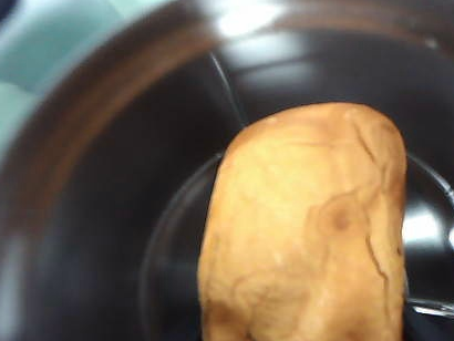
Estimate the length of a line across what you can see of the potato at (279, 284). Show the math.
True span: about 4.2 cm
Endpoints: (198, 284), (405, 284)
Apparent span = 405 - 198 = 207 px
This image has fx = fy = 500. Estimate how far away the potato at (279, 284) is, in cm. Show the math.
Distance from the camera = focal length * true span / apparent span = 500 * 4.2 / 207 = 10.1 cm
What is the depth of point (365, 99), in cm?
13.9
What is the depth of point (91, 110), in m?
0.117
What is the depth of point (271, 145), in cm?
10.8
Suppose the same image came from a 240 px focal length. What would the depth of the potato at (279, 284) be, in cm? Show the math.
Distance from the camera = focal length * true span / apparent span = 240 * 4.2 / 207 = 4.9 cm
